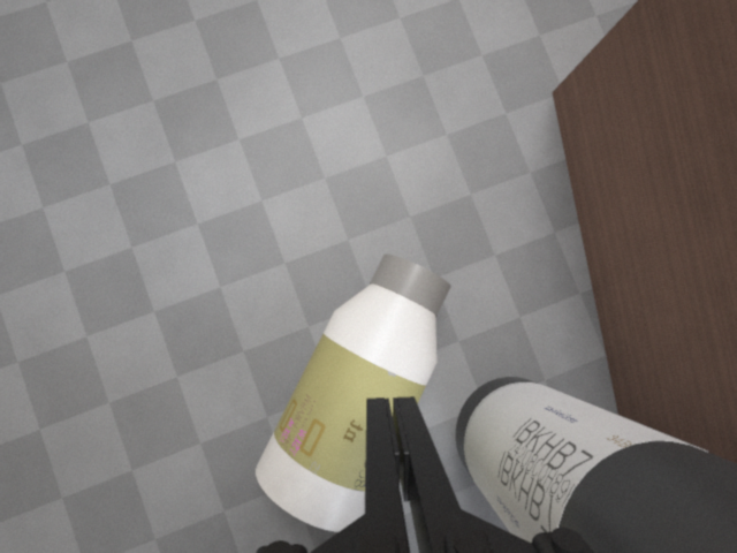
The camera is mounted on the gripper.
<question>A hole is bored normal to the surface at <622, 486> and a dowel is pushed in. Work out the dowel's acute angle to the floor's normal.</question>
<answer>90°</answer>
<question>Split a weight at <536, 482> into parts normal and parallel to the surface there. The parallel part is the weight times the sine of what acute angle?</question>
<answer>90°</answer>
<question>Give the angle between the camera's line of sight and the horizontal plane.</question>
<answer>85°</answer>
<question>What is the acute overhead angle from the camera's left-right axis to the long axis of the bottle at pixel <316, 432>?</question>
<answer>64°</answer>
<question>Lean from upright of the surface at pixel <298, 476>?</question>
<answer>70°</answer>
